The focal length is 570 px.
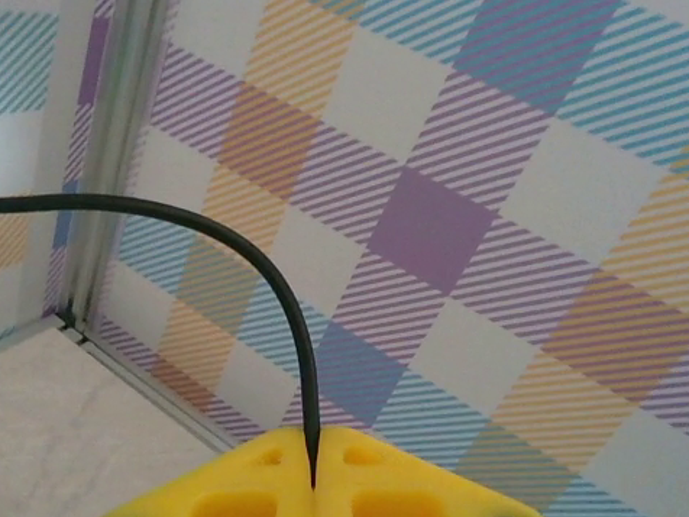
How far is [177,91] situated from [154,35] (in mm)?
57

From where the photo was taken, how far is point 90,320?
69.2cm

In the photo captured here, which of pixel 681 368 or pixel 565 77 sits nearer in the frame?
pixel 565 77

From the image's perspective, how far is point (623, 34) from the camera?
40.3 cm

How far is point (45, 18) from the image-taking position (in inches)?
17.88

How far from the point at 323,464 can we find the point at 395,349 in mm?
484

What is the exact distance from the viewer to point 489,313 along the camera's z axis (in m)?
0.508

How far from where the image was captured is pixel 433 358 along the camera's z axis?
1.780ft

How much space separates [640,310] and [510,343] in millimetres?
106

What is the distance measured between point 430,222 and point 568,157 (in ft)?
0.400

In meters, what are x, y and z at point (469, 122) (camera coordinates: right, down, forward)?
(0.101, -0.110, 0.463)

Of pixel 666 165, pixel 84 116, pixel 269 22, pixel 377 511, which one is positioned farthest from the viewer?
pixel 84 116

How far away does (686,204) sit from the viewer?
0.423 m

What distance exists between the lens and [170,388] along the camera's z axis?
67.9 centimetres

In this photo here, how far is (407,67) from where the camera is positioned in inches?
18.43

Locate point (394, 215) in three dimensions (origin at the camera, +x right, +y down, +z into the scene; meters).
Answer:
(0.044, -0.039, 0.513)

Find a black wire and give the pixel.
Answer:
[144,203]
